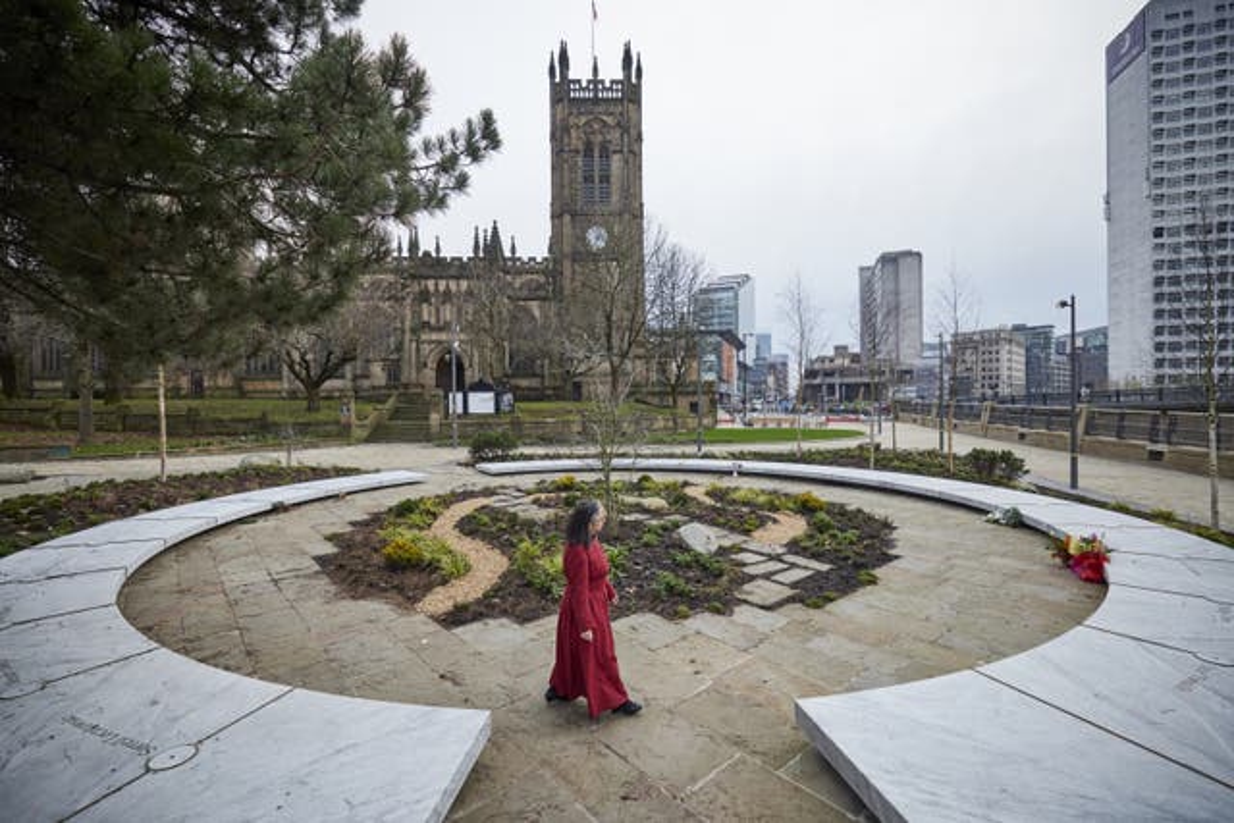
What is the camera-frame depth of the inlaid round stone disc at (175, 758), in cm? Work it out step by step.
Edges: (146, 767), (198, 748)
Physical size across the line of sight ≈ 28.1 cm
Apparent size = sqrt((198 - 146)^2 + (767 - 748)^2) = 55 px
Focal length ≈ 550 px
Distance from the camera = focal length * physical size / apparent size = 550 * 28.1 / 55 = 281.0 cm
